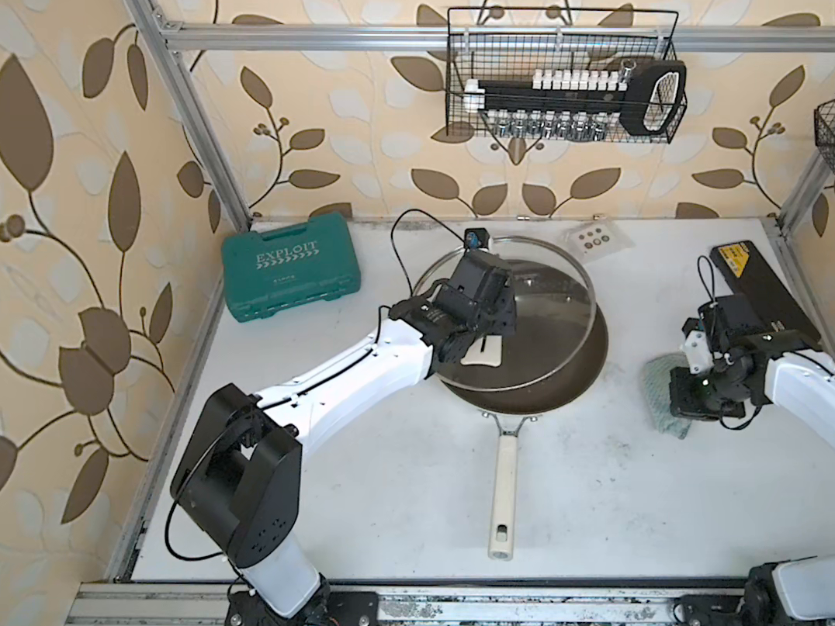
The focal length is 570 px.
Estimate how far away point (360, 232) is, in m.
1.23
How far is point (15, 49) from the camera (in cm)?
67.5
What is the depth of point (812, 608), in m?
0.60
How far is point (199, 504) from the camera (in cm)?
47.1
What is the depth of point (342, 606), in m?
0.76
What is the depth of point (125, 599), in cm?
78.4
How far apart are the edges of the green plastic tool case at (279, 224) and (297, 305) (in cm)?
19.3
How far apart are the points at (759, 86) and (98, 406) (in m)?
1.19
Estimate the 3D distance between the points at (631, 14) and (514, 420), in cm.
67.0
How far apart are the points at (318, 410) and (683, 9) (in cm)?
82.4
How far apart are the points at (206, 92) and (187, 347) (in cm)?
47.2
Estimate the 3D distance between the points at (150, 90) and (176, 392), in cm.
52.1
